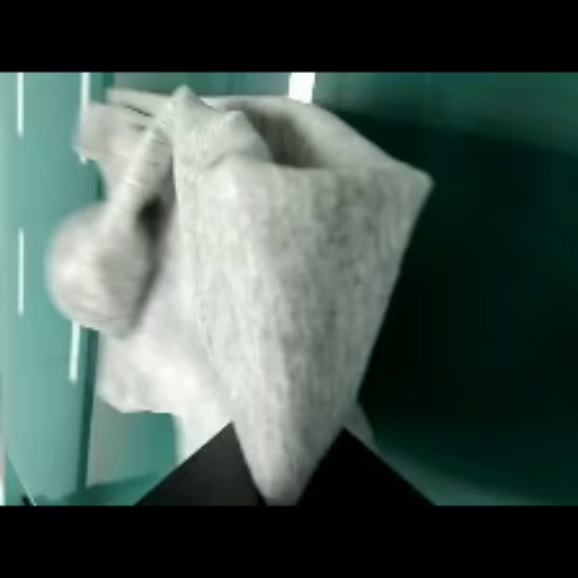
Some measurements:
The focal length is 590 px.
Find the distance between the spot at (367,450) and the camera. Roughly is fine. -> 0.13 m.
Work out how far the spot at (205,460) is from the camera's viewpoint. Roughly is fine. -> 0.12 m.
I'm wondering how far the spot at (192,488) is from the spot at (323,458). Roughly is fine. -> 0.03 m.
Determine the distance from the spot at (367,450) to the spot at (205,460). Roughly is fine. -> 0.03 m.
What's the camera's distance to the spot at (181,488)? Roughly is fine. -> 0.11 m.
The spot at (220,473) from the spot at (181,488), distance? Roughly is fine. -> 0.01 m.
